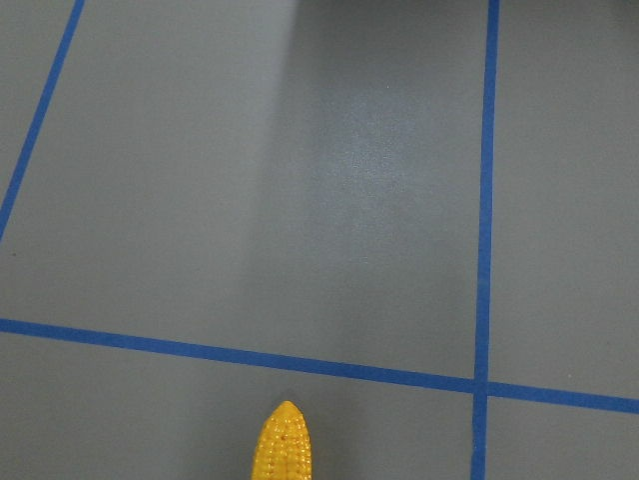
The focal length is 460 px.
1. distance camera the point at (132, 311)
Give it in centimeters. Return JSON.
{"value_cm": 36.2}
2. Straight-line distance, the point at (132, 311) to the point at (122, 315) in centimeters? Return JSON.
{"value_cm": 0.8}
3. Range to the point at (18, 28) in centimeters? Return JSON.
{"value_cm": 44.3}
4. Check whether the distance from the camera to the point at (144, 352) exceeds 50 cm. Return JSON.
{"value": false}
